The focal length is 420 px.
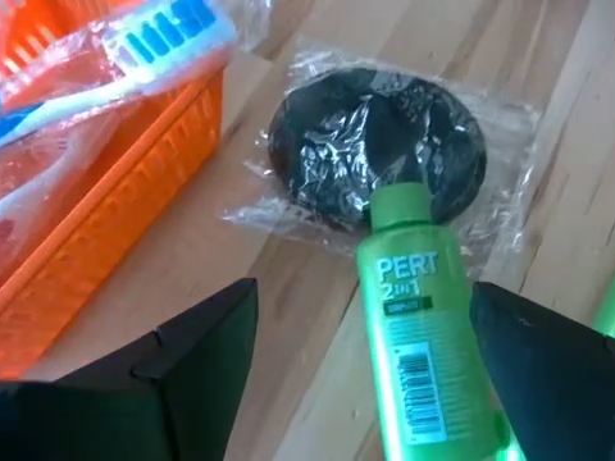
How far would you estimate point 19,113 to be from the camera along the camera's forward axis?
139 millimetres

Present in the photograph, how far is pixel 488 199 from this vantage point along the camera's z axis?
7.22 inches

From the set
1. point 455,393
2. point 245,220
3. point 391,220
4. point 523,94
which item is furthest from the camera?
point 523,94

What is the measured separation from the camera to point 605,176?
0.19 m

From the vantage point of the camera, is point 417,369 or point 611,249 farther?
point 611,249

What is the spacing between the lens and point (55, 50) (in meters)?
0.14

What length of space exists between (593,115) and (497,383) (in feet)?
0.57

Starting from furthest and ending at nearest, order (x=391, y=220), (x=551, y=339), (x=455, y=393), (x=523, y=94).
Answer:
(x=523, y=94) → (x=391, y=220) → (x=455, y=393) → (x=551, y=339)

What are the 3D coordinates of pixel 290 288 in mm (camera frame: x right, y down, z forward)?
(-7, 24, 173)

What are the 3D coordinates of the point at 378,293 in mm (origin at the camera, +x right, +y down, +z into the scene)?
(26, 23, 149)

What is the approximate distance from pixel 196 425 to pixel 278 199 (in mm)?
124

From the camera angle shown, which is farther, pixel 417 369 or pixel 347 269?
pixel 347 269

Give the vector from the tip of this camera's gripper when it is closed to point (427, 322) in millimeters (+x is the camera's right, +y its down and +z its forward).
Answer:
(26, 12, 34)

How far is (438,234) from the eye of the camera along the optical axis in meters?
0.15

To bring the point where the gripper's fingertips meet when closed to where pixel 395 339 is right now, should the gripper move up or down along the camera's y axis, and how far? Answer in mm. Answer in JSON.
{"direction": "down", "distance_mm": 18}

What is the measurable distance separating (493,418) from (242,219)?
4.86 inches

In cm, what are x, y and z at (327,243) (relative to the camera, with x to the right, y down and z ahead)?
(0.9, 0.6, 17.9)

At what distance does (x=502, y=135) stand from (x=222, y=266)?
14.4cm

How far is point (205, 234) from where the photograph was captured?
7.12 inches

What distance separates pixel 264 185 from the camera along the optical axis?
18.7cm

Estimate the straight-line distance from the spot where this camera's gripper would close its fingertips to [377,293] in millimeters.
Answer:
42

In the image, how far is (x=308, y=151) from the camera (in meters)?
0.18

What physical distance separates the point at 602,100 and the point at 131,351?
0.24 meters

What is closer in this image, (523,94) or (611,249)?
(611,249)

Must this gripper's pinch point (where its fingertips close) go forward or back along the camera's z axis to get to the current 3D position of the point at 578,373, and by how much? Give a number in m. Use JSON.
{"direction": "back", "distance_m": 0.043}

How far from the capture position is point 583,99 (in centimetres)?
20.1

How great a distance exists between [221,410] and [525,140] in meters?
0.18
